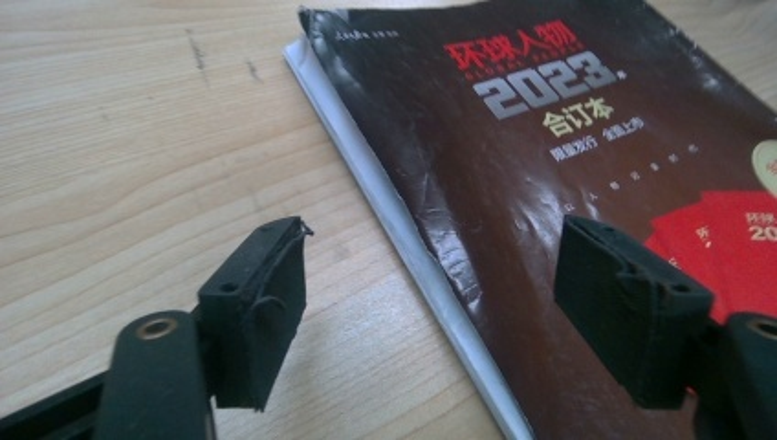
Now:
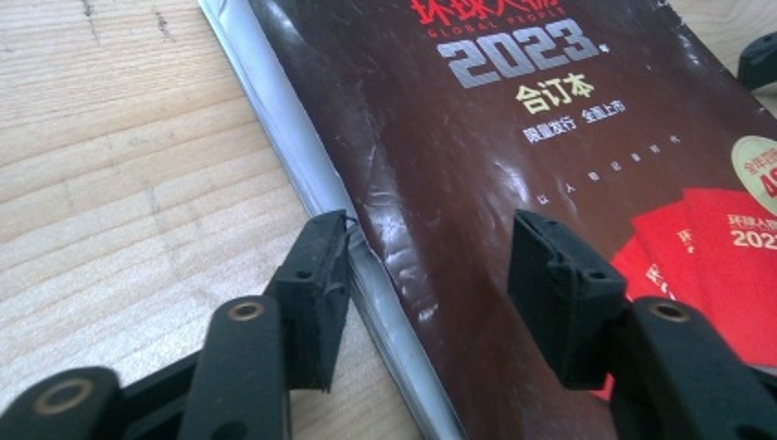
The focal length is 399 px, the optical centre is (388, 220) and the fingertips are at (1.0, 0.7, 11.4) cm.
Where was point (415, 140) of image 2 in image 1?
[458, 166]
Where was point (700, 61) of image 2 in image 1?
[715, 78]
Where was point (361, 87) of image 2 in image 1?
[414, 128]
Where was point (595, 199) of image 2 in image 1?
[616, 205]
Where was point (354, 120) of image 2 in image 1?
[410, 155]
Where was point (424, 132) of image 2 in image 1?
[466, 159]
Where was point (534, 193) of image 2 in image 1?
[561, 202]
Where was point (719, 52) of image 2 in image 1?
[732, 65]
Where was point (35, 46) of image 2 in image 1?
[167, 94]
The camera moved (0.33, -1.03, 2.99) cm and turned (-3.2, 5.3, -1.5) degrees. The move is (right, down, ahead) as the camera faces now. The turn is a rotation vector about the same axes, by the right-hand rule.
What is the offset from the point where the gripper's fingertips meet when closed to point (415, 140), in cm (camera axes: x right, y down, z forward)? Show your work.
Match in image 1: (458, 166)
Lens distortion: small
With the camera's turn undone = (458, 166) rotated by (3.2, -5.3, 1.5) degrees = (423, 145)
Disparity in x = 423 − 415 = 8 px, too small to triangulate
Estimated depth ≈ 12.3 cm
Right of the camera = (x − centre x) × depth ÷ focal length = (415 − 388) × 12.3 ÷ 399 = 0.8 cm
Down from the camera = (y − centre y) × depth ÷ focal length = (140 − 220) × 12.3 ÷ 399 = -2.5 cm
From the fingertips = (right, down, depth) − fingertips = (0.8, -2.5, 12.3) − (1.0, 0.7, 11.4) = (-0.2, -3.2, 0.9) cm
Between the fingers? no
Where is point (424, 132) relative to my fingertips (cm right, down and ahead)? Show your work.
Match in image 1: (466, 159)
Lens distortion: small
With the camera's turn undone = (466, 159) rotated by (3.2, -5.3, 1.5) degrees = (431, 139)
Disparity in x = 431 − 424 = 7 px, too small to triangulate
Estimated depth ≈ 12.7 cm
Right of the camera = (x − centre x) × depth ÷ focal length = (424 − 388) × 12.7 ÷ 399 = 1.1 cm
Down from the camera = (y − centre y) × depth ÷ focal length = (132 − 220) × 12.7 ÷ 399 = -2.8 cm
From the fingertips = (right, down, depth) − fingertips = (1.1, -2.8, 12.7) − (1.0, 0.7, 11.4) = (0.1, -3.5, 1.3) cm
Between the fingers? no
